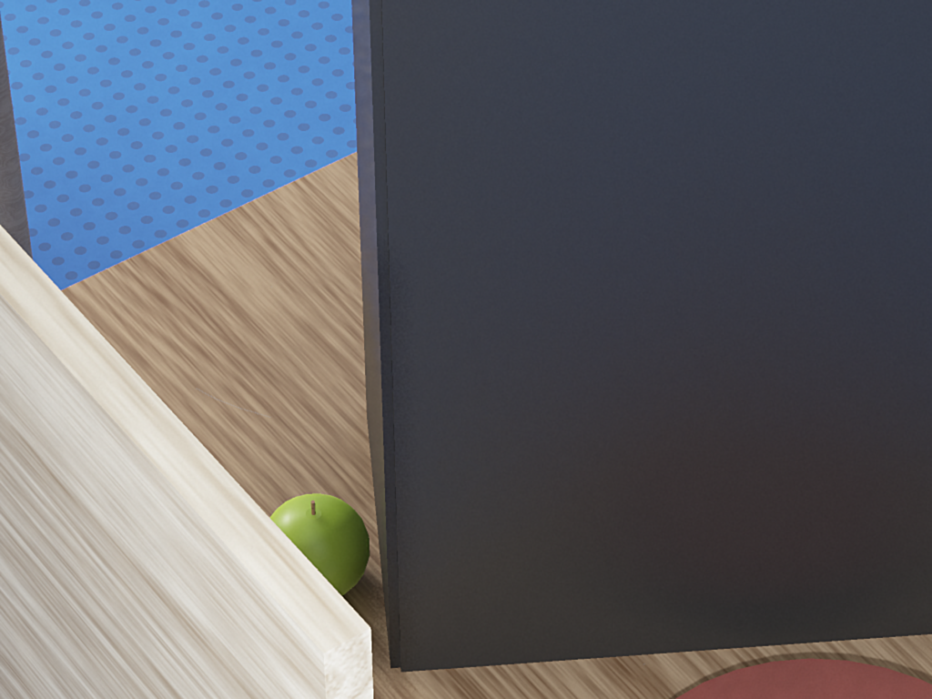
| viewer distance to point (918, 507) | 6.1ft |
| point (405, 420) depth (from camera) | 5.8ft |
| point (761, 613) depth | 6.2ft |
| Euclidean distance point (405, 420) to point (44, 540) | 1.4ft |
